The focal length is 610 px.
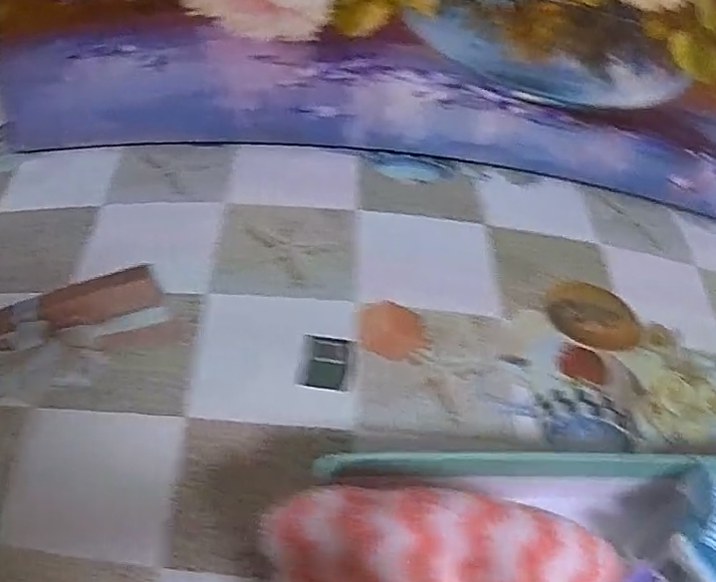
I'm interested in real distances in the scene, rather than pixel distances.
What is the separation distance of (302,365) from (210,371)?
3.8 cm

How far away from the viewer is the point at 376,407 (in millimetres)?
241

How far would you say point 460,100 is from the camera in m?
0.331

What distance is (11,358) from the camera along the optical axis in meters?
0.240

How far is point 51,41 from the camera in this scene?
11.81 inches

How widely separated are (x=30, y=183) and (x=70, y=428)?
17.2 cm

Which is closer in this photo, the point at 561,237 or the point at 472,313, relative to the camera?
the point at 472,313

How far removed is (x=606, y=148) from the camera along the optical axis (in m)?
0.342

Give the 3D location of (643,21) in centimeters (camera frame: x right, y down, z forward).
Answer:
(16.6, -16.1, 29.9)

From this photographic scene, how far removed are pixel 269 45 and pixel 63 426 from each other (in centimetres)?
22.2

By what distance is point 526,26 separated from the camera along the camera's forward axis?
0.307 m

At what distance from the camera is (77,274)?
0.899 feet

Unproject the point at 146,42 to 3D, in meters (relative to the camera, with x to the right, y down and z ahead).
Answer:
(-0.106, -0.144, 0.307)

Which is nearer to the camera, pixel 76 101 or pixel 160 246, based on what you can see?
pixel 160 246

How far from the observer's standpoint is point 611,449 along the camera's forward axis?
241 millimetres

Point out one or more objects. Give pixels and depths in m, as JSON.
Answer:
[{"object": "desk", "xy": [220, 271], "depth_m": 0.279}]

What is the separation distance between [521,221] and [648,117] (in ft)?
0.372

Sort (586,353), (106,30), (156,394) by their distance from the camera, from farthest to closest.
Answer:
1. (106,30)
2. (586,353)
3. (156,394)
